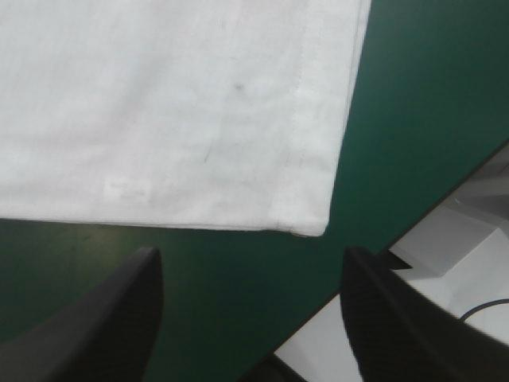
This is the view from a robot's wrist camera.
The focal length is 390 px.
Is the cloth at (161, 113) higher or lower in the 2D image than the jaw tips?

higher

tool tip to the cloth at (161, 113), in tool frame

40mm to the left, 34mm up, 71mm forward

